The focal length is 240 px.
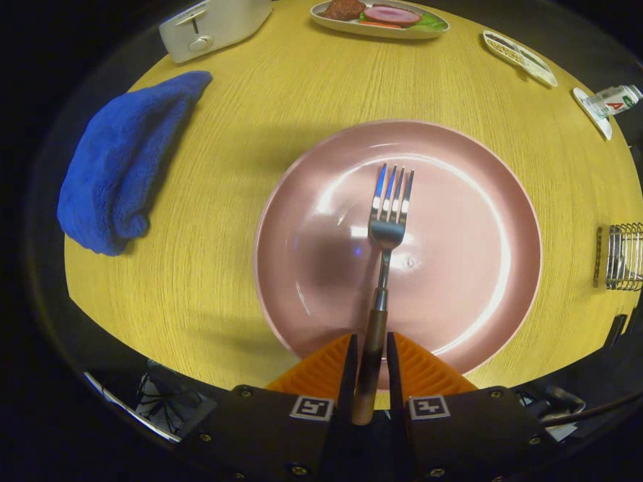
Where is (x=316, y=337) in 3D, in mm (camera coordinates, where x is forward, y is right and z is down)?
(145, -6, 73)

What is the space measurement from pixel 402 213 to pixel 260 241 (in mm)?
94

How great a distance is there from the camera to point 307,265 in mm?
153

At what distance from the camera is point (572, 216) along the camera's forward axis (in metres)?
0.15

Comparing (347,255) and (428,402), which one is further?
(347,255)

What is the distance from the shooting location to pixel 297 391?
0.08 meters

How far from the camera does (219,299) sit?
0.17 m

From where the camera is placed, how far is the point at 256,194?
16.9 cm

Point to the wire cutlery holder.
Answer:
(628,257)

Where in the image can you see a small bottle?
[612,101]

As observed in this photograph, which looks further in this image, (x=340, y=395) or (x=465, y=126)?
(x=465, y=126)

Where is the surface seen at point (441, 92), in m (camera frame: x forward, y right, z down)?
(0.169, 0.107, -0.175)

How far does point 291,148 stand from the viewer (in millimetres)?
170

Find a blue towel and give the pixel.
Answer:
[119, 164]

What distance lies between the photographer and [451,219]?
15.1cm

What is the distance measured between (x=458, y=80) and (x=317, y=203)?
227mm

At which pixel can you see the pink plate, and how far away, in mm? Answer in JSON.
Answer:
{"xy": [486, 193], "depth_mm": 144}

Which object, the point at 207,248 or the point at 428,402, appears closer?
the point at 428,402

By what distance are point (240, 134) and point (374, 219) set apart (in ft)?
0.45

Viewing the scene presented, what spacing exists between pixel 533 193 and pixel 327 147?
0.665ft

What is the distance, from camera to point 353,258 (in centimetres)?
15.4

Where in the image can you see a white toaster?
(216, 20)

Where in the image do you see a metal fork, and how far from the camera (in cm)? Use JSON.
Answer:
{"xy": [387, 225], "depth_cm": 14.9}
